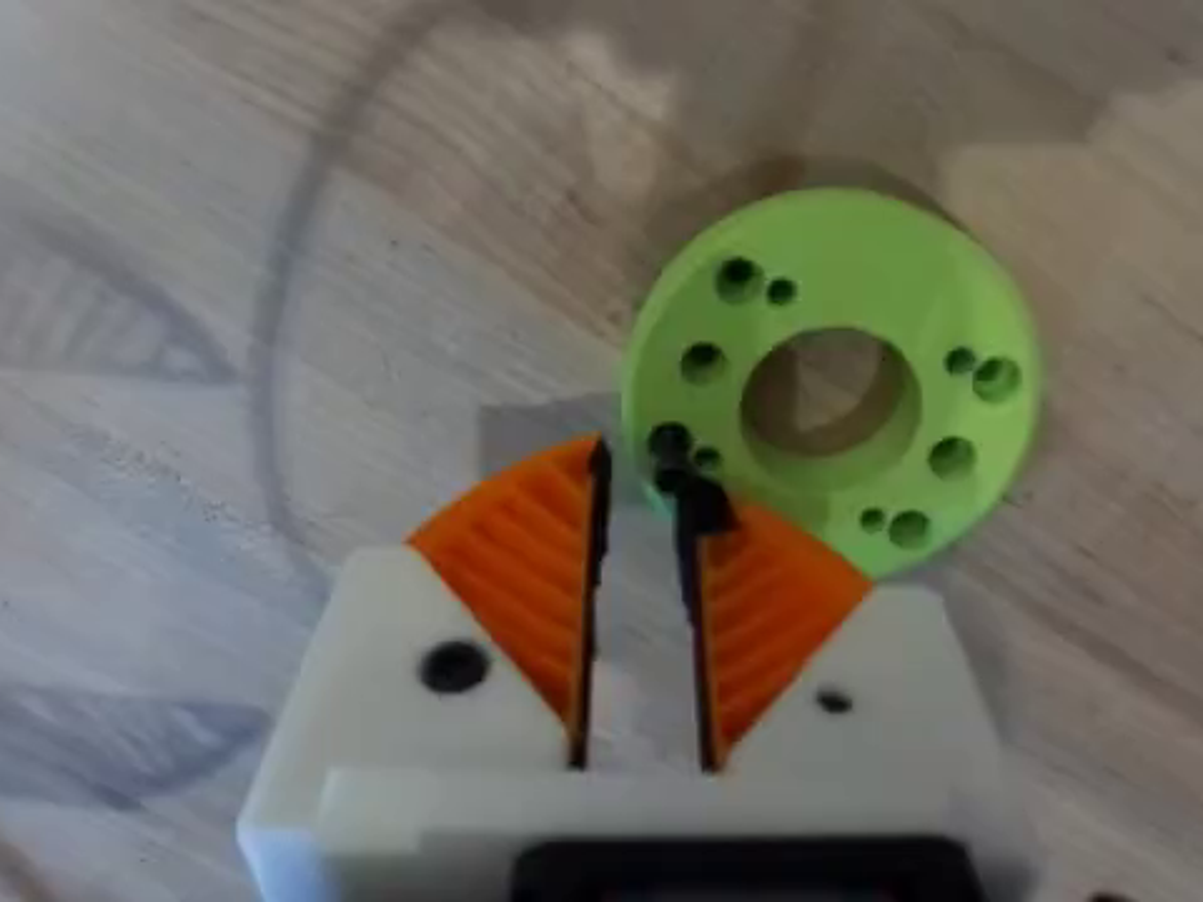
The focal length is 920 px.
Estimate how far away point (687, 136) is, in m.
0.192
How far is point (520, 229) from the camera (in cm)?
20.2
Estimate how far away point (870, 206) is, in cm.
18.1
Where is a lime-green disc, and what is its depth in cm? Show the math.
Location: (830, 259)
Endpoints: (658, 280), (1023, 453)
Span in the image = sqrt((1023 - 658)^2 + (453 - 280)^2) = 404 px
Physical span ≈ 8.6 cm
Depth = focal length * physical span / span in the image = 920 * 8.6 / 404 = 19.6 cm
